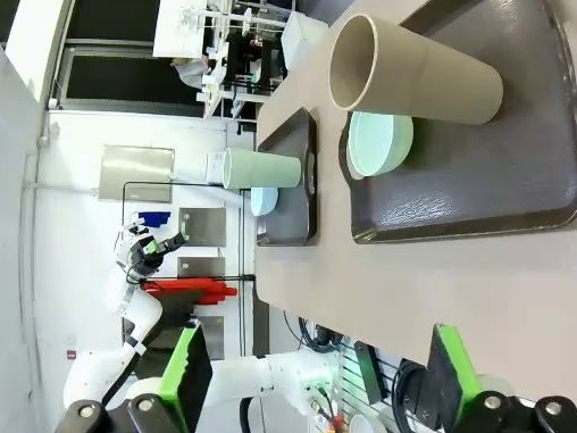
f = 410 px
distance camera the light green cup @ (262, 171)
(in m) Seen from the camera, the light green cup @ (262, 171) lies at a depth of 0.84 m.
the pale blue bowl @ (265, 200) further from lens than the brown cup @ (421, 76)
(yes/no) yes
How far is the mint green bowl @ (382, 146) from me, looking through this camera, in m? The camera's distance to the mint green bowl @ (382, 146) comes out to 0.50 m.
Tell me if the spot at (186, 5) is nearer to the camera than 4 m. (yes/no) yes
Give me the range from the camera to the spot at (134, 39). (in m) The depth of the spot at (134, 39) is 3.69 m.
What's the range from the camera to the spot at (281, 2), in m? The distance from the camera to the spot at (281, 2) is 3.39 m.
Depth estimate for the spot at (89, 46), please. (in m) From the lens, the spot at (89, 46) is about 3.55 m away.
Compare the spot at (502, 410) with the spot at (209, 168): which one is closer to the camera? In the depth comparison of the spot at (502, 410) and the spot at (209, 168), the closer one is the spot at (502, 410).
